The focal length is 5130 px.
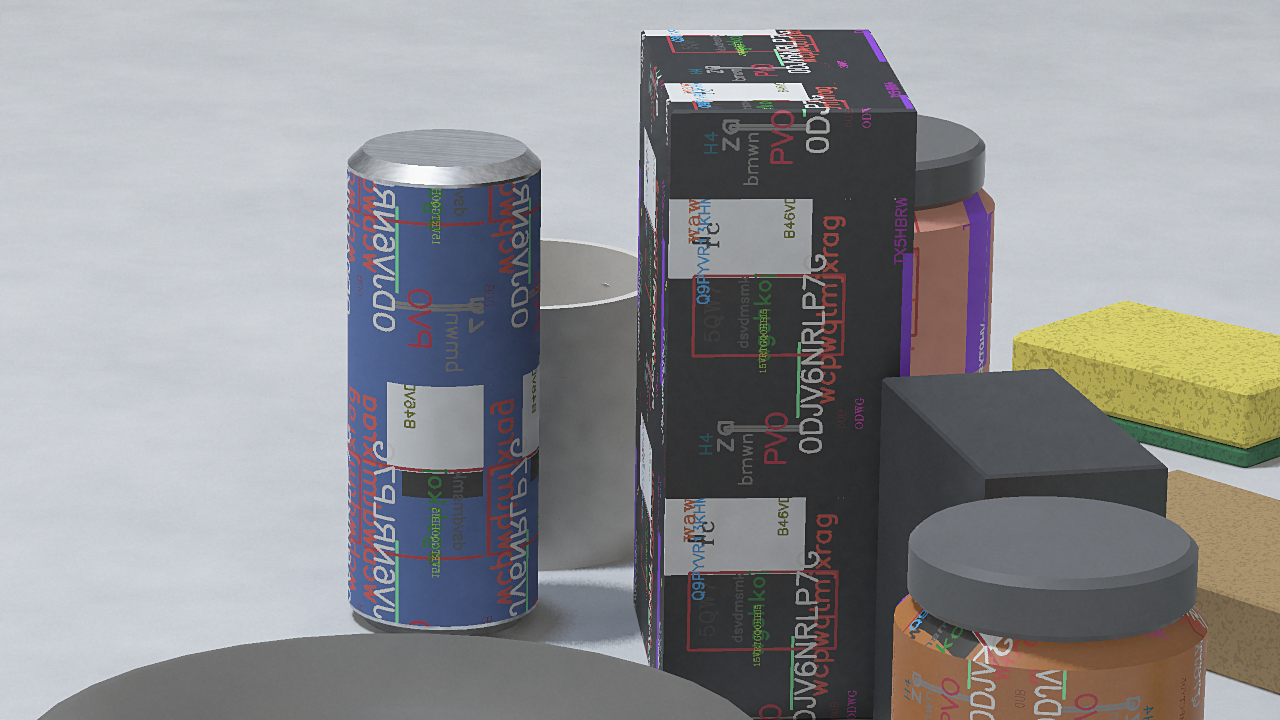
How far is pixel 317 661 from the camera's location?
1.339 meters

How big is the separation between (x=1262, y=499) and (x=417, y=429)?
0.251 metres

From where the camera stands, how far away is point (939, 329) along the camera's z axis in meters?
1.526

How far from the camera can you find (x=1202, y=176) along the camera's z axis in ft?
6.407

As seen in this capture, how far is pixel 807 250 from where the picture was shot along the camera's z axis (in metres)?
1.319

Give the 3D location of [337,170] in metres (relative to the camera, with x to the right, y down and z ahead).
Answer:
(-0.115, -0.072, 1.944)

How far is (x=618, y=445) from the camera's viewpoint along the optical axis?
4.842ft

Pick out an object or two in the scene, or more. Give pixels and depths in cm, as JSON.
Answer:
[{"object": "can", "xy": [443, 381], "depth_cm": 139.1}, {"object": "sponge", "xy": [1169, 378], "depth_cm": 159.4}]

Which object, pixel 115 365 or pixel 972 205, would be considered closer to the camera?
pixel 972 205

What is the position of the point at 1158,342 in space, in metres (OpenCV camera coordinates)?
(0.164, -0.006, 1.625)

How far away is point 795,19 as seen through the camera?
222.4 cm

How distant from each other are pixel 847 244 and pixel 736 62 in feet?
0.233

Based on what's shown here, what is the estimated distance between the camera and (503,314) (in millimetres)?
1392

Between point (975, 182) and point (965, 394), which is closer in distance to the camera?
point (965, 394)

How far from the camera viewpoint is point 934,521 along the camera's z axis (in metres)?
1.182

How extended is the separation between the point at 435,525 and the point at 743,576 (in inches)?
4.05

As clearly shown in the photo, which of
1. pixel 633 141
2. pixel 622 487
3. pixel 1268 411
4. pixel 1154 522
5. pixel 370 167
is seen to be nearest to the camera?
pixel 1154 522

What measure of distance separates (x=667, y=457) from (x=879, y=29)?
896 millimetres
